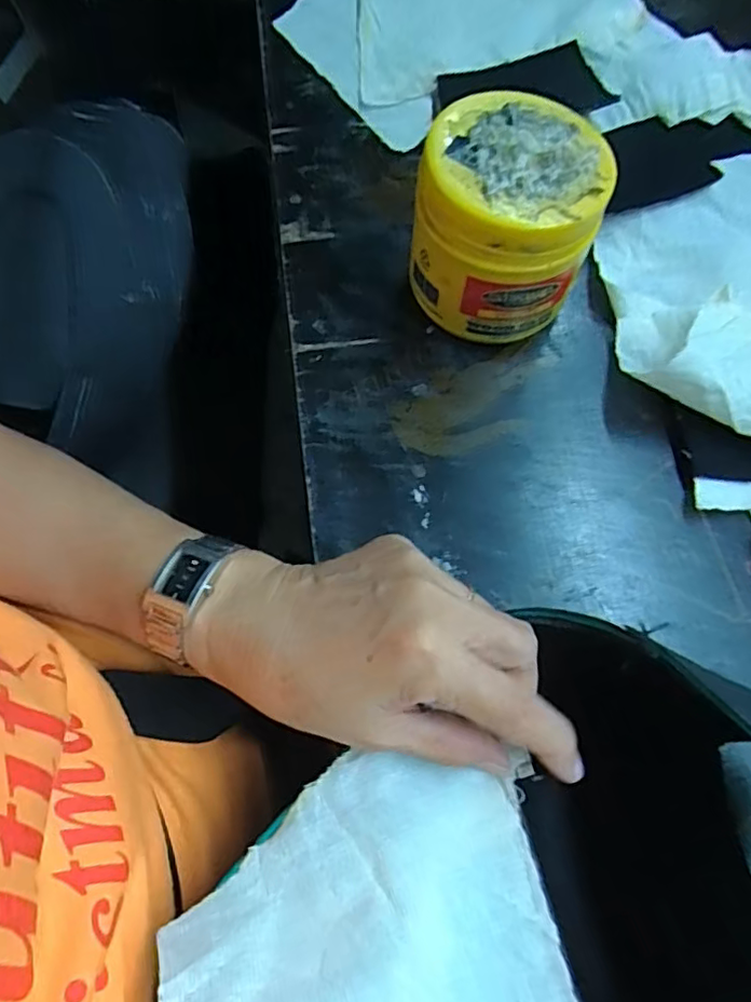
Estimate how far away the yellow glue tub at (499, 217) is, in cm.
32.5
